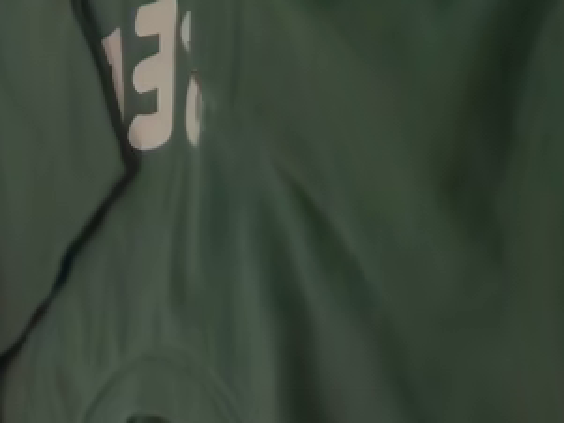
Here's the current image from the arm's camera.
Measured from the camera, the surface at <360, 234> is 11in away.
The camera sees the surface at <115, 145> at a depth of 17in.
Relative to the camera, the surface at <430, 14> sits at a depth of 10in.
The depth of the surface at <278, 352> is 12in.
